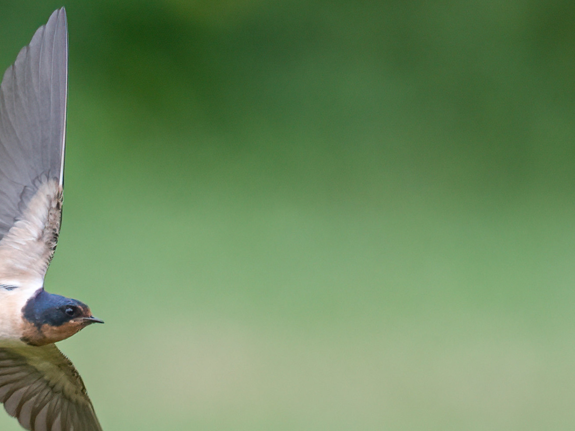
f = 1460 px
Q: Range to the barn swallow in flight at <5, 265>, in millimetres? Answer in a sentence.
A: The barn swallow in flight at <5, 265> is at a depth of 748 millimetres.
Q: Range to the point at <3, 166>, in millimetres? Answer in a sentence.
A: The point at <3, 166> is at a depth of 748 millimetres.
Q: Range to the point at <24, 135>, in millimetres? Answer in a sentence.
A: The point at <24, 135> is at a depth of 744 millimetres.
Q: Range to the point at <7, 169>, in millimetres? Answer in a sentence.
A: The point at <7, 169> is at a depth of 749 millimetres.
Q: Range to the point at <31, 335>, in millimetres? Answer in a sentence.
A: The point at <31, 335> is at a depth of 707 millimetres.
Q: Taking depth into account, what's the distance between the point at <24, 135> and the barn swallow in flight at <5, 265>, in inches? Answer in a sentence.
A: The point at <24, 135> and the barn swallow in flight at <5, 265> are 2.7 inches apart.
